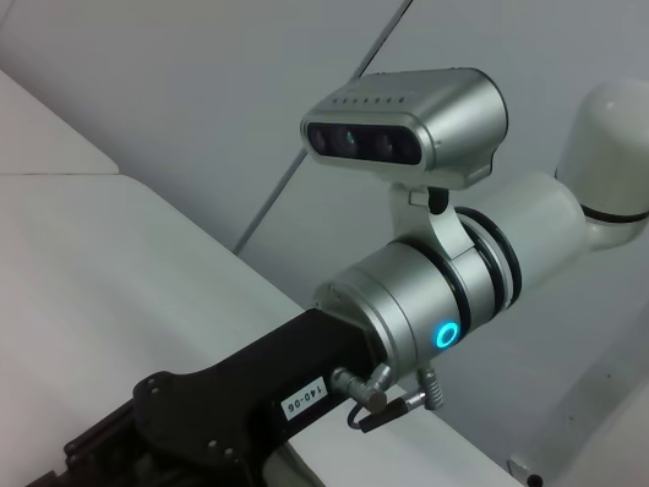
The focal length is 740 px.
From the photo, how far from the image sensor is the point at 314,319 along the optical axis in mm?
372

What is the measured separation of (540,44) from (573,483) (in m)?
1.711

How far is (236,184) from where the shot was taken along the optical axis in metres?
0.855

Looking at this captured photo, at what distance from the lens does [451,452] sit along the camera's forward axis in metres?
0.711

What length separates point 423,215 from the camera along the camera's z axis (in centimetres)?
38.6

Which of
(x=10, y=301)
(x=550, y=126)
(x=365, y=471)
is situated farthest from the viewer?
(x=550, y=126)

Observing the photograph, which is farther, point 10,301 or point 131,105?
point 131,105

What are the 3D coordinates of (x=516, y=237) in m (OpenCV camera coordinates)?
(0.105, -0.003, 0.411)

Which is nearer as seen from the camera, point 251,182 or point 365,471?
point 365,471

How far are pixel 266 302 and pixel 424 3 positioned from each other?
352mm

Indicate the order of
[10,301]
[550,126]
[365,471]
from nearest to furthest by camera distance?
[10,301], [365,471], [550,126]

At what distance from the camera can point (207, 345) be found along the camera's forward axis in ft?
1.931

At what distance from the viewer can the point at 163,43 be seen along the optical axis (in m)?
0.855

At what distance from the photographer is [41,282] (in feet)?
1.689

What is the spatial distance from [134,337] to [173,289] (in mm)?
116

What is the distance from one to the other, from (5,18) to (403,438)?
0.674 meters

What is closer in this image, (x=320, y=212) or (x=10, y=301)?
(x=10, y=301)

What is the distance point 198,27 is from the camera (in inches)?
33.17

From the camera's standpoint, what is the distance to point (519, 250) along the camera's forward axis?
1.344ft

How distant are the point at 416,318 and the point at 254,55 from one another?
536 mm

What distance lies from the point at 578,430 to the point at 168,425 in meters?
1.981

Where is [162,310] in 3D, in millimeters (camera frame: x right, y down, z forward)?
(-130, 53, 595)

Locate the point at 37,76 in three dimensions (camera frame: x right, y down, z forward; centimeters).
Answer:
(-34.4, -20.0, 89.7)
